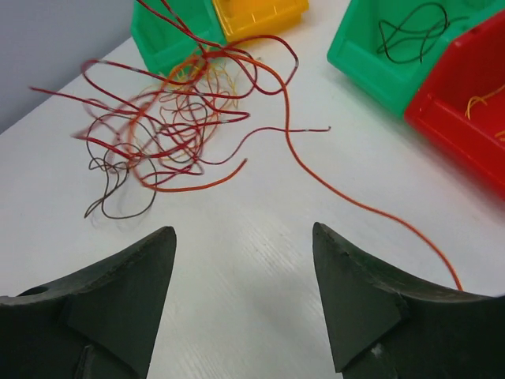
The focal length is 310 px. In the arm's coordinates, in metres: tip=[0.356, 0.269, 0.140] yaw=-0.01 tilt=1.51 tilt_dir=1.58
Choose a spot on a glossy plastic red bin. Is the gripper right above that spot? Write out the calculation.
Glossy plastic red bin: at (469, 71)
Where the gripper would land: (297, 304)
Gap right in the image ≈ 0.166 m
Gap up in the image ≈ 0.146 m
Image right, in the arm's axes = (cos(yaw), sin(yaw)) = (cos(-0.01), sin(-0.01)) = (1.000, -0.010)
Image up, in the arm's axes = (-sin(yaw), cos(yaw)) = (0.010, 1.000)
Move = gap right × image right + gap up × image up = 0.166 × (1.000, -0.010) + 0.146 × (0.010, 1.000) = (0.167, 0.144) m
New position = tip + move = (0.356, 0.269) + (0.167, 0.144) = (0.523, 0.413) m
Distance to move = √(0.167² + 0.144²) = 0.221 m
Lined up (within 0.02 m)? 0.221 ≥ 0.02, so no
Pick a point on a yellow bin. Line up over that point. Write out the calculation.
Yellow bin: at (242, 17)
Where the gripper would land: (297, 304)
Gap right in the image ≈ -0.028 m
Gap up in the image ≈ 0.367 m
Image right, in the arm's axes = (cos(yaw), sin(yaw)) = (cos(-0.01), sin(-0.01)) = (1.000, -0.010)
Image up, in the arm's axes = (-sin(yaw), cos(yaw)) = (0.010, 1.000)
Move = gap right × image right + gap up × image up = -0.028 × (1.000, -0.010) + 0.367 × (0.010, 1.000) = (-0.024, 0.367) m
New position = tip + move = (0.356, 0.269) + (-0.024, 0.367) = (0.332, 0.636) m
Distance to move = √((-0.024)² + 0.367²) = 0.368 m
Lined up already (within 0.02 m)? 0.368 ≥ 0.02, so no
